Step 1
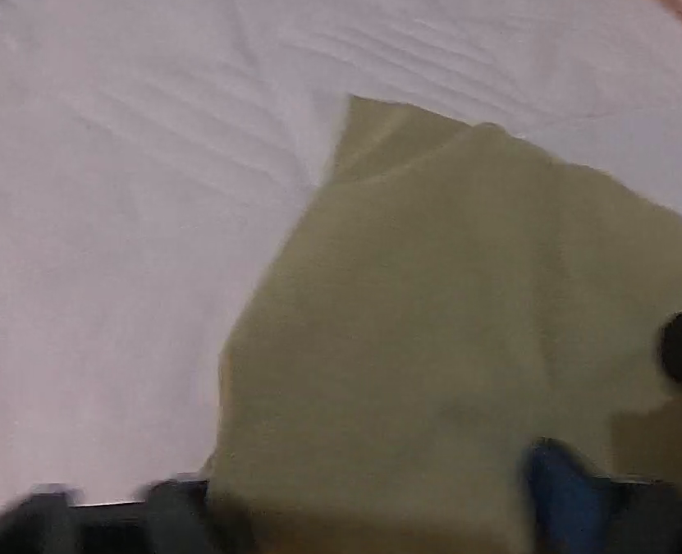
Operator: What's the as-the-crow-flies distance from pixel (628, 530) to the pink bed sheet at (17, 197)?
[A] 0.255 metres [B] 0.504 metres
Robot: [A] 0.255 metres
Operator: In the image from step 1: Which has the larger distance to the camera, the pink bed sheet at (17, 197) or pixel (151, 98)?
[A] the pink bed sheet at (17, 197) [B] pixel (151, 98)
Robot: [B] pixel (151, 98)
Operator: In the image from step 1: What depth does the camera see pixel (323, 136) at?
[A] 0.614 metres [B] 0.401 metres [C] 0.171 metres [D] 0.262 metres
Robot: [D] 0.262 metres
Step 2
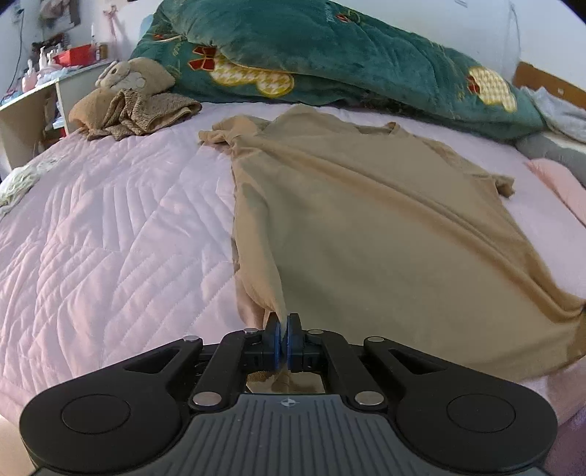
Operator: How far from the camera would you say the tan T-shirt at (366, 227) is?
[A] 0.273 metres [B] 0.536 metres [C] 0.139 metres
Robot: [A] 0.273 metres
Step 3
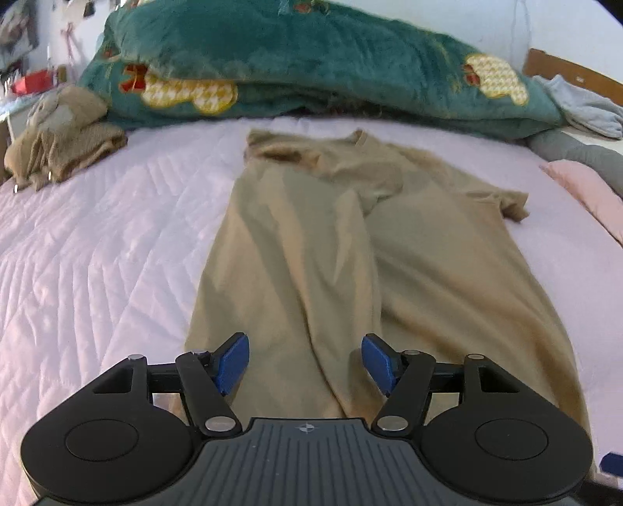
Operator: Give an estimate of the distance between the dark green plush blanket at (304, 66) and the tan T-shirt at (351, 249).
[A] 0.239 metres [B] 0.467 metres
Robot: [B] 0.467 metres
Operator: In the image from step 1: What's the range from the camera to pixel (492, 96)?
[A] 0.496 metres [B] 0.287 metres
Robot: [B] 0.287 metres
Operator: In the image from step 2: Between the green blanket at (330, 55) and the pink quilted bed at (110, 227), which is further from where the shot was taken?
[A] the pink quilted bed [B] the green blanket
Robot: [B] the green blanket
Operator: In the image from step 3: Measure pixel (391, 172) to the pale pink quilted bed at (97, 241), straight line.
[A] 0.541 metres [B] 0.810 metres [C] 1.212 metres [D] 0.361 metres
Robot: [D] 0.361 metres
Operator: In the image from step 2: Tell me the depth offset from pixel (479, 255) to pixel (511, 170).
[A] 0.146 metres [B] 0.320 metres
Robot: [B] 0.320 metres
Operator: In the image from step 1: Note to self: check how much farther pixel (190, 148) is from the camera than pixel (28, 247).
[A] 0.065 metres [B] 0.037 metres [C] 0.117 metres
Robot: [B] 0.037 metres
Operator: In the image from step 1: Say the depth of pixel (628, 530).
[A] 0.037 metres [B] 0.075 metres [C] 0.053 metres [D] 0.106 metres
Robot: [B] 0.075 metres
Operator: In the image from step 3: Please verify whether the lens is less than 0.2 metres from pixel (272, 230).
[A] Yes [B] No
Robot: [B] No
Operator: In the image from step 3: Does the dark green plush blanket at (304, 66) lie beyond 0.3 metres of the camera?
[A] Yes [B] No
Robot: [A] Yes
